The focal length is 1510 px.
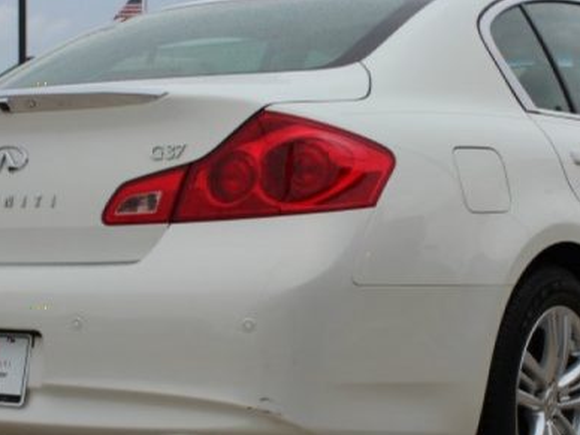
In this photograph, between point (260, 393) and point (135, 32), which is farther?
point (135, 32)

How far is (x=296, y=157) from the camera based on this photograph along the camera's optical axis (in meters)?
3.49

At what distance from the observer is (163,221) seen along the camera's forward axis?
139 inches

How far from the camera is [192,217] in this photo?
3.50 metres

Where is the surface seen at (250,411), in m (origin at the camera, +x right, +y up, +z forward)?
(-0.09, -0.43, 3.37)

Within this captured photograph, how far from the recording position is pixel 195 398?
11.2 ft

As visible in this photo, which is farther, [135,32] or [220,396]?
[135,32]

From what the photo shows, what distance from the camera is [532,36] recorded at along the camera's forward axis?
459 centimetres

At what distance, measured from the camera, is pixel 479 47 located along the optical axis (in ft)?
13.9

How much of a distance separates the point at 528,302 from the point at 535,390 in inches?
11.5

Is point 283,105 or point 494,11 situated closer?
point 283,105

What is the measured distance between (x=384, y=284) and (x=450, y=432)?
16.7 inches

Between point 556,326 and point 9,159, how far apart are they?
5.02 feet

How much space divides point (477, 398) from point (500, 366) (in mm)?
144

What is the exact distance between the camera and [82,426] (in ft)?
11.5

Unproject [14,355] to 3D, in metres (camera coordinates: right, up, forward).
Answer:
(-0.66, -0.33, 3.63)

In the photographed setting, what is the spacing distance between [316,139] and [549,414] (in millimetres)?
1125

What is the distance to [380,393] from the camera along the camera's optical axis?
11.6 ft

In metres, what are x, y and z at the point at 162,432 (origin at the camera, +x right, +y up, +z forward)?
(-0.29, -0.49, 3.44)

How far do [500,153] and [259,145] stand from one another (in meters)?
0.76

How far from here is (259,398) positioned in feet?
11.0
